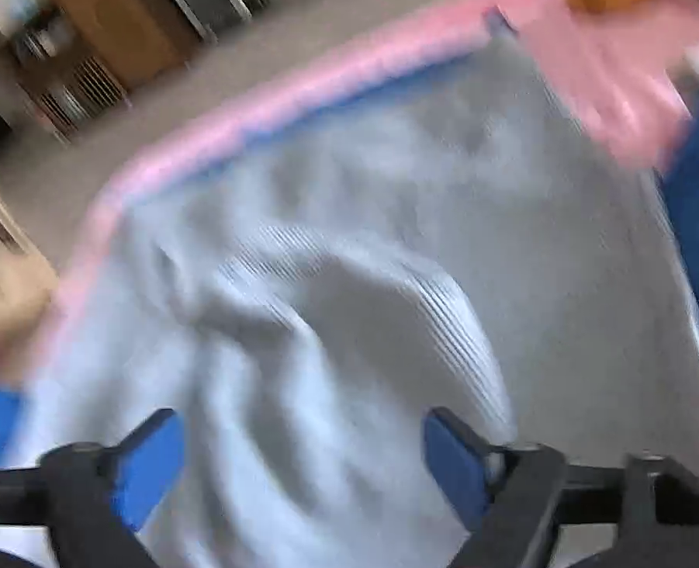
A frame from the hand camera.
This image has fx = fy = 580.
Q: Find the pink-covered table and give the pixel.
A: column 589, row 57
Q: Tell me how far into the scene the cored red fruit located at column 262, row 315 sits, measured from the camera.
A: I can't see the cored red fruit here.
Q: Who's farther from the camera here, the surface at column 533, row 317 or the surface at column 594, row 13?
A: The surface at column 594, row 13
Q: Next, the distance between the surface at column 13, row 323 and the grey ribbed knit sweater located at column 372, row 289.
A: 40.8 cm
